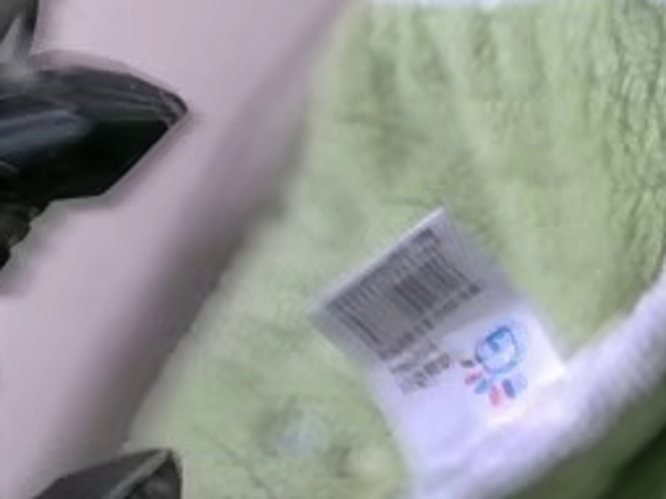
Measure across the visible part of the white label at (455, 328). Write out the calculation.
Actual size ≈ 3.1 cm
Opposite edges: (374, 390), (511, 286)
Size in the image = √((511 - 374)² + (390 - 286)²) = 172 px
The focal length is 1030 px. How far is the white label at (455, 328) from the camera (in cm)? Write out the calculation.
Distance from the camera = focal length × actual size / size in the image = 1030 × 3.1 / 172 = 18.6 cm
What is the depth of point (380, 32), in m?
0.202
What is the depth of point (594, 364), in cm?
13.0
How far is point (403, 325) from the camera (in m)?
0.185
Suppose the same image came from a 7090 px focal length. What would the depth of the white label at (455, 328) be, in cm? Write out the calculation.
Distance from the camera = focal length × actual size / size in the image = 7090 × 3.1 / 172 = 127.8 cm
